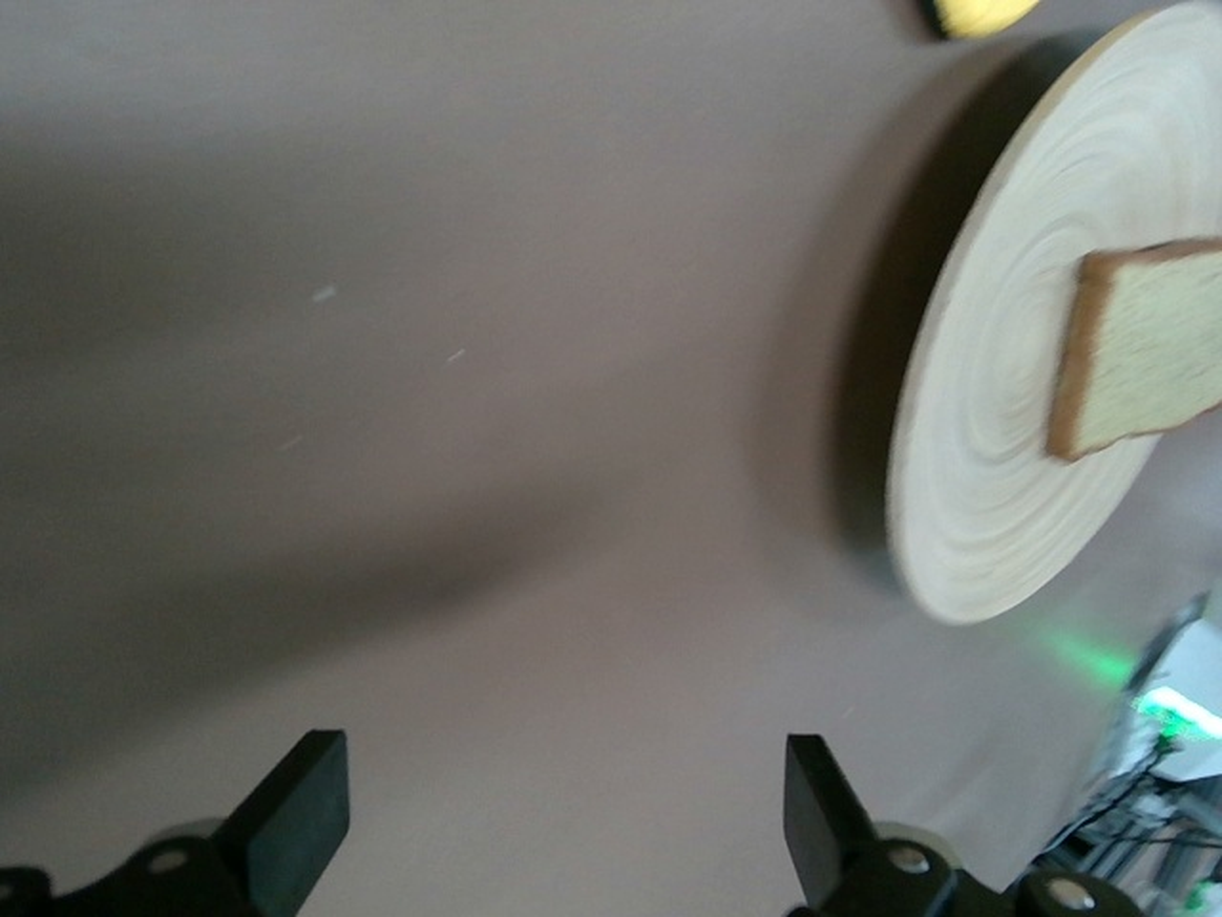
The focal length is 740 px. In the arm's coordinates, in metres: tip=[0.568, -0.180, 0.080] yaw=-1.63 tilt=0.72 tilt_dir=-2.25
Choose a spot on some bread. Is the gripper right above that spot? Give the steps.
Bread: pixel (1142, 339)
Spot straight below the gripper: (426, 575)
Error right in the picture ≈ 0.390 m
Error up in the picture ≈ 0.006 m
Picture right, in the arm's axes = (cos(yaw), sin(yaw)) = (cos(-1.63), sin(-1.63)) = (-0.059, -0.998)
Picture up, in the arm's axes = (-sin(yaw), cos(yaw)) = (0.998, -0.059)
Move = error right × picture right + error up × picture up = 0.390 × (-0.059, -0.998) + 0.006 × (0.998, -0.059) = (-0.017, -0.390) m
Target = tip + move = (0.568, -0.180) + (-0.017, -0.390) = (0.551, -0.570) m
Distance to move = √((-0.017)² + (-0.390)²) = 0.390 m
Lined up (within 0.02 m)? 0.390 ≥ 0.02, so no
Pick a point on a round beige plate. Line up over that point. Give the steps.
Round beige plate: pixel (1114, 163)
Spot straight below the gripper: (426, 575)
Error right in the picture ≈ 0.331 m
Error up in the picture ≈ 0.096 m
Picture right, in the arm's axes = (cos(yaw), sin(yaw)) = (cos(-1.63), sin(-1.63)) = (-0.059, -0.998)
Picture up, in the arm's axes = (-sin(yaw), cos(yaw)) = (0.998, -0.059)
Move = error right × picture right + error up × picture up = 0.331 × (-0.059, -0.998) + 0.096 × (0.998, -0.059) = (0.076, -0.336) m
Target = tip + move = (0.568, -0.180) + (0.076, -0.336) = (0.644, -0.516) m
Distance to move = √(0.076² + (-0.336)²) = 0.344 m
Already lined up (within 0.02 m)? 0.344 ≥ 0.02, so no
